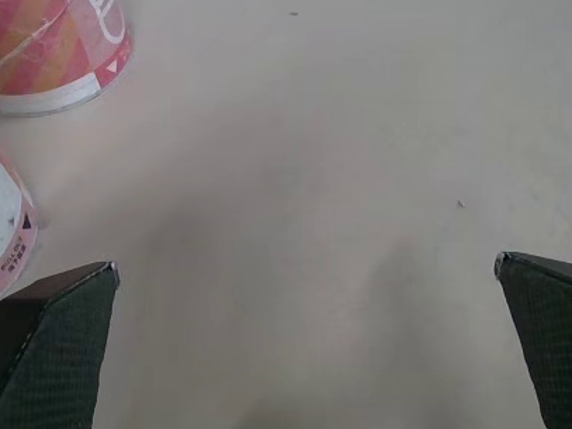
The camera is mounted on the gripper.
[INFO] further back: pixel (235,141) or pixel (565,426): pixel (235,141)
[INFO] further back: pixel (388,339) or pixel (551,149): pixel (551,149)
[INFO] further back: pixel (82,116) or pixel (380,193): pixel (82,116)
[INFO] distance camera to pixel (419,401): 124 millimeters
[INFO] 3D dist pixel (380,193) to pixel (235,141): 53 millimeters
